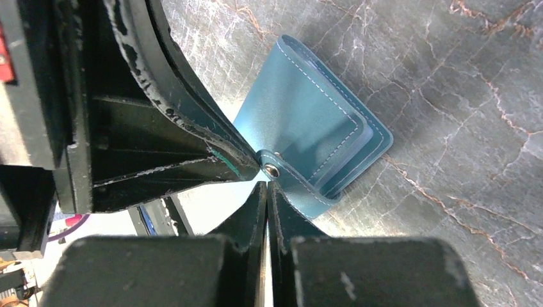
Operator: What depth would a depth sensor at the camera report for the card holder? I need it in centimeters.
Robot: 13.0 cm
Operator: How wide is the card holder from the gripper's point of view? I need it in centimeters.
Robot: 7.2 cm
